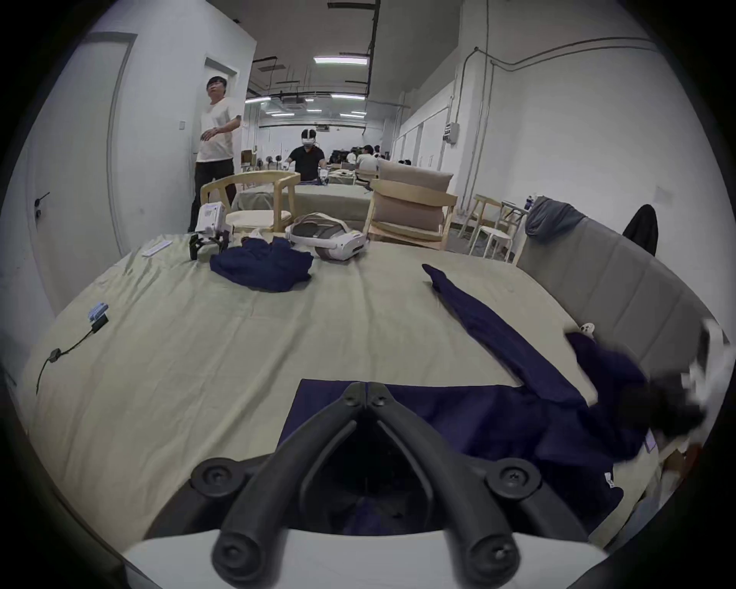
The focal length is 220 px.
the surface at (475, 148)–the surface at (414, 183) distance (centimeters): 279
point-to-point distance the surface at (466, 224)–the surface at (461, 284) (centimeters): 261
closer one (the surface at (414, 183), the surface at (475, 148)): surface at (414, 183)
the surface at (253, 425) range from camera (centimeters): 24
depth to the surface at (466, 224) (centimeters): 282
